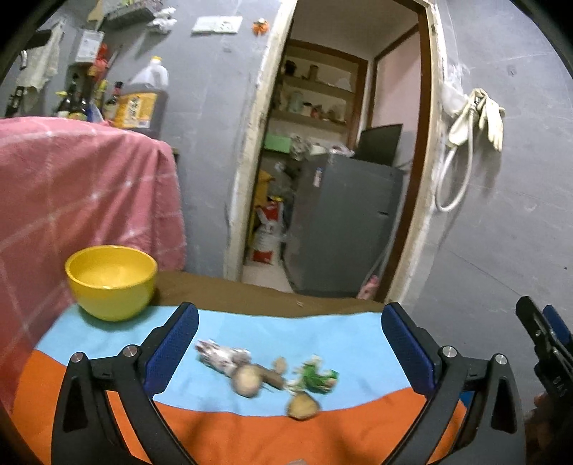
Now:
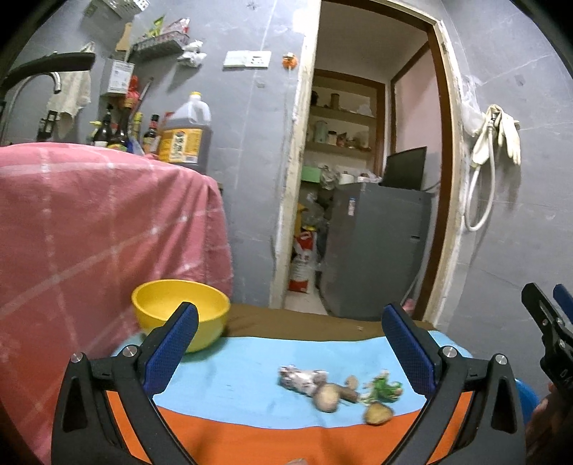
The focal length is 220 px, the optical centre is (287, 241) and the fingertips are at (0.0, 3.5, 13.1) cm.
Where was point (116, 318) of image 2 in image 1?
[57, 286]
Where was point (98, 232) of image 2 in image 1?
[35, 200]
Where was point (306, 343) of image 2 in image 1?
[237, 317]
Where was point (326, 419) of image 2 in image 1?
[243, 405]
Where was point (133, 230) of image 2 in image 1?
[71, 197]
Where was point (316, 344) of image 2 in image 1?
[247, 318]
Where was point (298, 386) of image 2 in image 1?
[215, 364]
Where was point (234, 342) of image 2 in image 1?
[162, 312]
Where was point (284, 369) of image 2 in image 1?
[200, 344]
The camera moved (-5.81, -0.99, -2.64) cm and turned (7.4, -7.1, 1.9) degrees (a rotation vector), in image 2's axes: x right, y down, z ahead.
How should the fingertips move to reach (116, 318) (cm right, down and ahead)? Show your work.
Match in image 1: (57, 286)
Lens distortion: too large to triangulate
Estimated depth ≈ 22.6 cm
Right of the camera ≈ -24.1 cm
Down from the camera ≈ 10.9 cm
Offset = (right, down, depth) − fingertips = (-24.1, 10.9, 22.6) − (0.0, 3.5, 13.1) = (-24.1, 7.4, 9.5) cm
Between the fingers? no
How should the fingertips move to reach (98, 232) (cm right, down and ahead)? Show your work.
Match in image 1: (35, 200)
Lens distortion: too large to triangulate
Estimated depth ≈ 18.2 cm
Right of the camera ≈ -21.7 cm
Down from the camera ≈ -1.0 cm
Offset = (right, down, depth) − fingertips = (-21.7, -1.0, 18.2) − (0.0, 3.5, 13.1) = (-21.7, -4.5, 5.1) cm
Between the fingers? no
